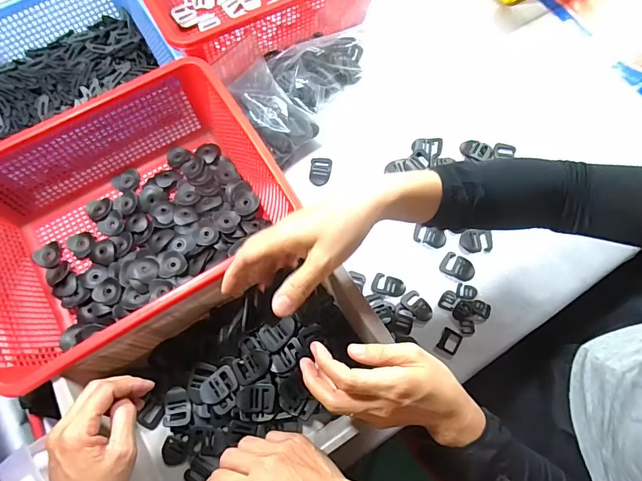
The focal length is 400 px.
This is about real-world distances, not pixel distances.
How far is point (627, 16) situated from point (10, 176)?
96.4 centimetres

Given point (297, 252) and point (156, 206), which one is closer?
point (297, 252)

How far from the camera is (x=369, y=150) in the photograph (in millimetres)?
587

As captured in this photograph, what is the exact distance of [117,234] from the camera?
1.739ft

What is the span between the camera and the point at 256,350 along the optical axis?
459 millimetres

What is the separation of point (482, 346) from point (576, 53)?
516 millimetres

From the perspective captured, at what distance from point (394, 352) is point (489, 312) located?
0.218m

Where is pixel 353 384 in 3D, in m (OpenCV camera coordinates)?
(0.026, 0.114, 0.316)

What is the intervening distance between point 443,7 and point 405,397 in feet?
2.101

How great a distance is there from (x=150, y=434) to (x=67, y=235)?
28.1 centimetres

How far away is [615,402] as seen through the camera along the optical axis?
1.595ft

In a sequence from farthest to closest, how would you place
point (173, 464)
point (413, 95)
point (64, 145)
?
point (413, 95) > point (64, 145) > point (173, 464)

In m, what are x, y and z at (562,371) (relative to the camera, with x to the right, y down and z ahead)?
(0.327, 0.178, 0.543)

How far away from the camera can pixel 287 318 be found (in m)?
0.471

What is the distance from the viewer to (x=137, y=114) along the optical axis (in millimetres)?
525

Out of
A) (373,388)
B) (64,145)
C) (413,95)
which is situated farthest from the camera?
(413,95)

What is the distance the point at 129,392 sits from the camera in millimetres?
351

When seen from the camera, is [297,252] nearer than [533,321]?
Yes

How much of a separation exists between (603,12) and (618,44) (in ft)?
0.235

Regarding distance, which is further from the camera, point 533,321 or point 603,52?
point 603,52

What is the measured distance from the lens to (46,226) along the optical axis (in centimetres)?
53.5

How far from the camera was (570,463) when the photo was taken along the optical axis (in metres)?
0.487

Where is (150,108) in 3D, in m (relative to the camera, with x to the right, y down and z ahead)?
(-0.224, -0.173, 0.527)
